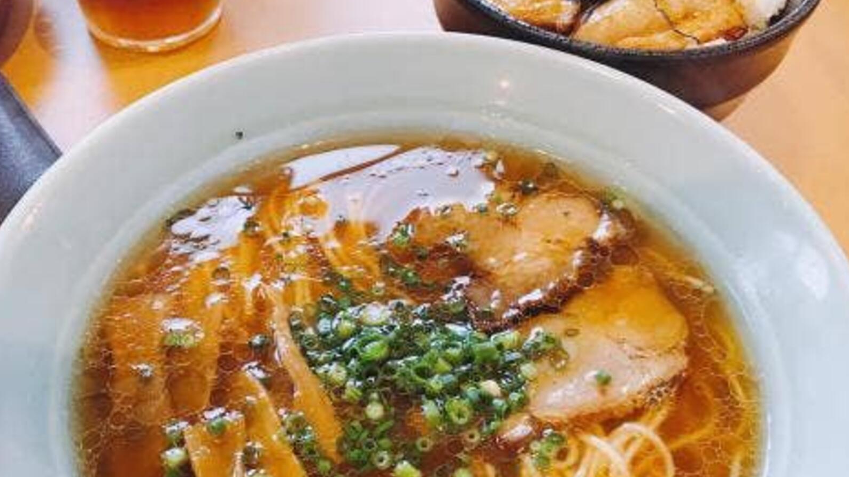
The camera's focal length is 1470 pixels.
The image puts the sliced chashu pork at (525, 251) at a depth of 35 cm.
